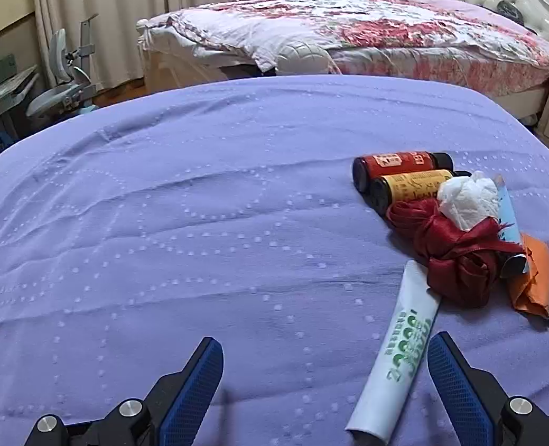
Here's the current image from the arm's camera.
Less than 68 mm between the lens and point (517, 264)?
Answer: no
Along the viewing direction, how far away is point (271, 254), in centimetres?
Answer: Maybe 17.1 cm.
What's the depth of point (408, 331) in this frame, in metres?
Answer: Point (408, 331) sits about 0.119 m away.
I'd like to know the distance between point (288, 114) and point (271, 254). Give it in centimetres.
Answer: Roughly 17.2 cm.
